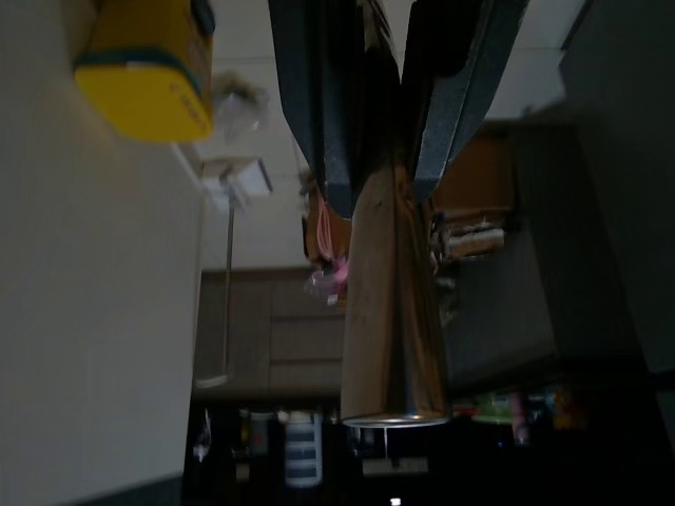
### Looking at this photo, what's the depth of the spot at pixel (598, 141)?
98.0cm

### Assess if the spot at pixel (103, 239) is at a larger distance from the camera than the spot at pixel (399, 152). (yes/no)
Yes

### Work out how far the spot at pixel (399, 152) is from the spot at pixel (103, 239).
103.3cm

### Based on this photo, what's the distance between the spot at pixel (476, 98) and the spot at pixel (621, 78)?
105.0cm

